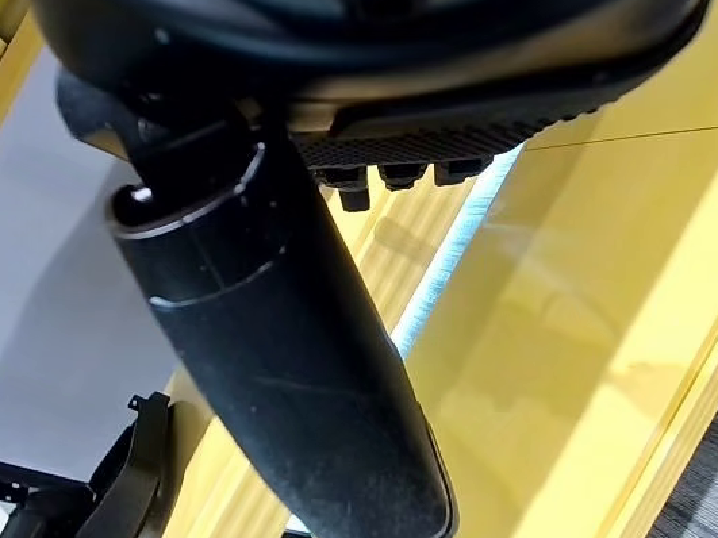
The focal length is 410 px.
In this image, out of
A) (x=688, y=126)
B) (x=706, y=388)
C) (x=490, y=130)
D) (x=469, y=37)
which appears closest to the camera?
(x=469, y=37)

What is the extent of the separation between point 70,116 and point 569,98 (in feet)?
0.229

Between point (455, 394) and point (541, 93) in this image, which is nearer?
point (541, 93)

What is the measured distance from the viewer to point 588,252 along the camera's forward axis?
1.762 ft

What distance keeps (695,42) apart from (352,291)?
28.90 inches

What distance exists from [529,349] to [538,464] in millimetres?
140

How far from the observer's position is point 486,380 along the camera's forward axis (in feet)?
1.861

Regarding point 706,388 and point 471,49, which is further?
point 706,388

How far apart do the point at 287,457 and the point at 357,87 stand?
55 millimetres

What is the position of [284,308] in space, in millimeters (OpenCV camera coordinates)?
(-10, 5, 55)

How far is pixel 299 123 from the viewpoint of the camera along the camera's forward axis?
6.4 centimetres

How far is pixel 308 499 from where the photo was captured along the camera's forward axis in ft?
0.217

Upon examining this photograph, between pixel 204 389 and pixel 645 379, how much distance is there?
0.497 metres

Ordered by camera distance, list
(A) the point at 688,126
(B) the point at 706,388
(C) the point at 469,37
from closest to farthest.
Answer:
(C) the point at 469,37, (B) the point at 706,388, (A) the point at 688,126

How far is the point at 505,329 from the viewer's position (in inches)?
22.95

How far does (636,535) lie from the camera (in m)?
0.391

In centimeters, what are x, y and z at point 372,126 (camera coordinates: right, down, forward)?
(0.2, -2.3, 6.6)

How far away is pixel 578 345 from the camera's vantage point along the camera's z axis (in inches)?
19.38

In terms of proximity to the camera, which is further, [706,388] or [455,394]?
[455,394]

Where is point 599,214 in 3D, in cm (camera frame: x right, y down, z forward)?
(32.1, -7.4, 55.1)

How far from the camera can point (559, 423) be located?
0.468m

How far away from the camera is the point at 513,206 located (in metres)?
0.678

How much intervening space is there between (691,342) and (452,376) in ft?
0.969
